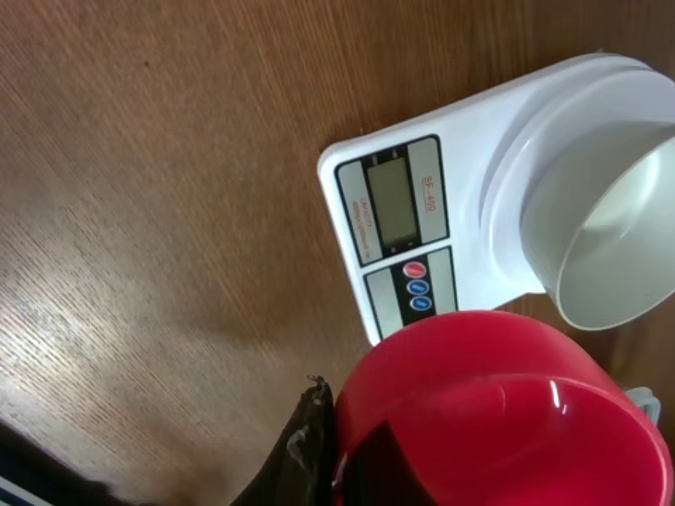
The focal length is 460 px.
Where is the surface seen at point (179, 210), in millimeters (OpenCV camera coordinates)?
(-78, -21, 226)

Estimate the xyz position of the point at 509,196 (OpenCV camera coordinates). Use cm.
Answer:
(9.4, -3.1, 24.6)

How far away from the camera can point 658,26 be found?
265 mm

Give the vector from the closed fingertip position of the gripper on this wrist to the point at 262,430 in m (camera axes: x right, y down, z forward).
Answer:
(-0.057, 0.098, 0.243)

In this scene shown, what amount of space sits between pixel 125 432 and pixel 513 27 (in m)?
0.330

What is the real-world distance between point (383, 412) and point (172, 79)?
17.4cm

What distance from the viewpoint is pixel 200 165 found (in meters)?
0.218

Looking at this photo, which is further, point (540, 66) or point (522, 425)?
point (540, 66)

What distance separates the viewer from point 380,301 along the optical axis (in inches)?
11.25

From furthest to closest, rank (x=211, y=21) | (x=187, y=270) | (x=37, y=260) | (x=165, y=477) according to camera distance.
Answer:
1. (x=165, y=477)
2. (x=187, y=270)
3. (x=37, y=260)
4. (x=211, y=21)

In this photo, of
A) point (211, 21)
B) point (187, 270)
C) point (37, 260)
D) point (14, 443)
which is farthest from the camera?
point (14, 443)

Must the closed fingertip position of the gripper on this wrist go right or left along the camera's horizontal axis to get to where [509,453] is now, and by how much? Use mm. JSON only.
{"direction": "right", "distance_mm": 38}

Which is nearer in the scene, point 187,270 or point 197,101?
point 197,101

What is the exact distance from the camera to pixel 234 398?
310mm

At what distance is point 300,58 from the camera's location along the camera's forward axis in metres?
0.207

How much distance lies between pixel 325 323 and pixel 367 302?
1.38 inches

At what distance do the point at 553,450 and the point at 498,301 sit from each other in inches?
8.84

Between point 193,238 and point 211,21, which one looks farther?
point 193,238

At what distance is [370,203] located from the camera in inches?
9.50

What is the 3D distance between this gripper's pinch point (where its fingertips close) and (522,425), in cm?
4.1

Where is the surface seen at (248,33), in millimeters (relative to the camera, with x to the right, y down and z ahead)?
(-38, -93, 194)

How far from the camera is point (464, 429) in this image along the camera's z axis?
102 mm

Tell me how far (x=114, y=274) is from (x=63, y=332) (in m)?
0.044

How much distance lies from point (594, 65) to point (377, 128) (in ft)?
0.391

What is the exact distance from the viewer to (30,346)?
9.39 inches

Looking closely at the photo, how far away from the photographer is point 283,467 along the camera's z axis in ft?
0.206

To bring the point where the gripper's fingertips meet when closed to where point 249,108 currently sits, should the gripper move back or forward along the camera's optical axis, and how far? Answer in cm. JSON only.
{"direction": "forward", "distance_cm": 11.6}
